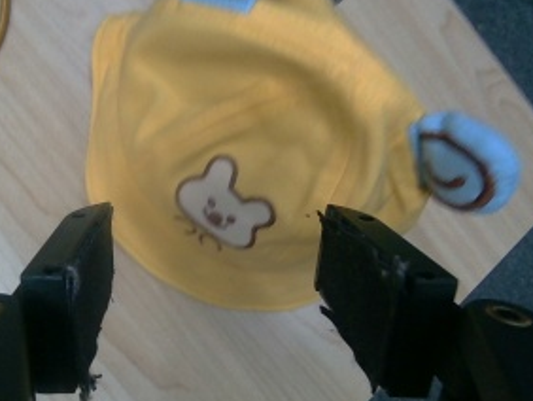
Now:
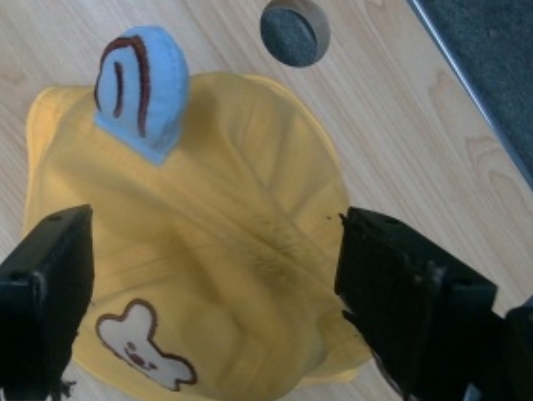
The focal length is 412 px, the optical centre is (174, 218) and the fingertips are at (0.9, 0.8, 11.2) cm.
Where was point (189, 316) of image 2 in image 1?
[268, 160]
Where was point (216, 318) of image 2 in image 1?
[293, 156]
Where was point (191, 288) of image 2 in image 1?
[268, 136]
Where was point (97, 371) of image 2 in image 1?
[161, 270]
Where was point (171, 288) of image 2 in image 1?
[250, 138]
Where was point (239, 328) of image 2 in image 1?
[313, 163]
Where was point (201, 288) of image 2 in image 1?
[277, 134]
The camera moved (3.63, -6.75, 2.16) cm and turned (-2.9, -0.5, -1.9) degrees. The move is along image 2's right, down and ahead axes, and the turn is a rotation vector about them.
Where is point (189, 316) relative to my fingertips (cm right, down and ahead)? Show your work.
In image 1: (268, 160)
Lens distortion: small
With the camera's turn undone = (268, 160) rotated by (2.9, 0.5, 1.9) degrees = (275, 142)
Parallax in y = 142 - 316 = -174 px
Pixels from centre = 142 - 218 = -76 px
Depth = (focal length * move down - pixels from centre * move ahead) / parallax = (412 * (-6.75) - (-76) * 2.16) / (-174) = (-2781 - (-164.16)) / (-174) = -2616.84 / (-174) = 15.0 cm
Right of the camera = (x - centre x) * depth / focal length = (189 - 174) * 15.0 / 412 = 0.5 cm
Down from the camera = (y - centre y) * depth / focal length = (316 - 218) * 15.0 / 412 = 3.6 cm
From the fingertips = (right, down, depth) - fingertips = (0.5, 3.6, 15.0) - (0.9, 0.8, 11.2) = (-0.4, 2.8, 3.8) cm
Between the fingers? no
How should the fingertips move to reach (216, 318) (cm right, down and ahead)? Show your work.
In image 1: (293, 156)
Lens distortion: small
With the camera's turn undone = (293, 156) rotated by (2.9, 0.5, 1.9) degrees = (300, 138)
Parallax in y = 138 - 318 = -180 px
Pixels from centre = 138 - 218 = -80 px
Depth = (focal length * move down - pixels from centre * move ahead) / parallax = (412 * (-6.75) - (-80) * 2.16) / (-180) = (-2781 - (-172.8)) / (-180) = -2608.2 / (-180) = 14.5 cm
Right of the camera = (x - centre x) * depth / focal length = (216 - 174) * 14.5 / 412 = 1.5 cm
Down from the camera = (y - centre y) * depth / focal length = (318 - 218) * 14.5 / 412 = 3.5 cm
From the fingertips = (right, down, depth) - fingertips = (1.5, 3.5, 14.5) - (0.9, 0.8, 11.2) = (0.6, 2.7, 3.3) cm
Between the fingers? no
